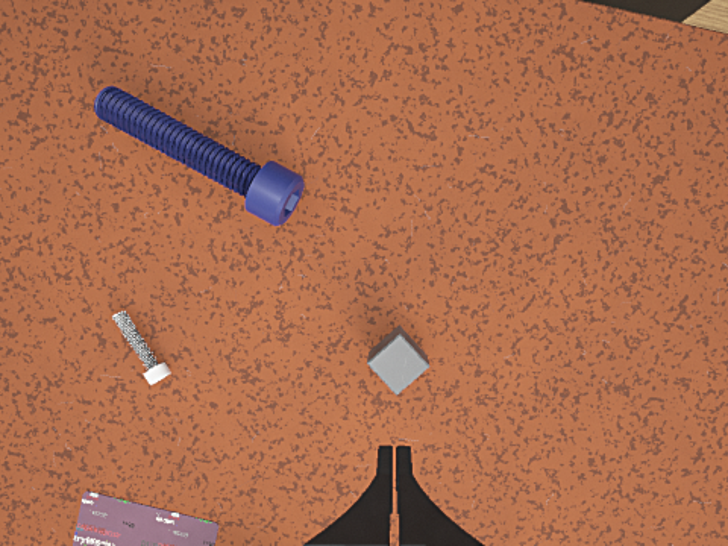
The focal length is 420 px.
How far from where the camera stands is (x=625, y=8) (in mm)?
626

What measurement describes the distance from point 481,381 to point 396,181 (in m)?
0.13

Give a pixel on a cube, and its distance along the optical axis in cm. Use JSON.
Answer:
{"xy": [398, 360], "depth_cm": 22.8}

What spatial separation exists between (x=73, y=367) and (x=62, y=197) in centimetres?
10.1

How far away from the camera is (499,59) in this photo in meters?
0.23

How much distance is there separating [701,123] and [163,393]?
1.155ft

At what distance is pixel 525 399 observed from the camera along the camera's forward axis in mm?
250

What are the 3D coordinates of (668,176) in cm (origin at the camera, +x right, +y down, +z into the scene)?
(17.5, -5.5, 23.3)

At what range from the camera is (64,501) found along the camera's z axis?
0.28m

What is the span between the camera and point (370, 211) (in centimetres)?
24.7

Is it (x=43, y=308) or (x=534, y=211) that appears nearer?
(x=534, y=211)

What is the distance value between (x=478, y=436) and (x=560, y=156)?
172 millimetres

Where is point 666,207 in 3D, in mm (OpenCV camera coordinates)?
(175, -38, 234)

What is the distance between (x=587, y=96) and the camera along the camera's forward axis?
0.23 m

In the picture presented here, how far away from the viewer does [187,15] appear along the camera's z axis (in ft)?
0.80

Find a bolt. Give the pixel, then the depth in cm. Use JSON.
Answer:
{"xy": [205, 155], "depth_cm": 22.7}

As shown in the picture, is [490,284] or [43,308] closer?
[490,284]

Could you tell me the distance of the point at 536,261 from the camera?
24.2 centimetres
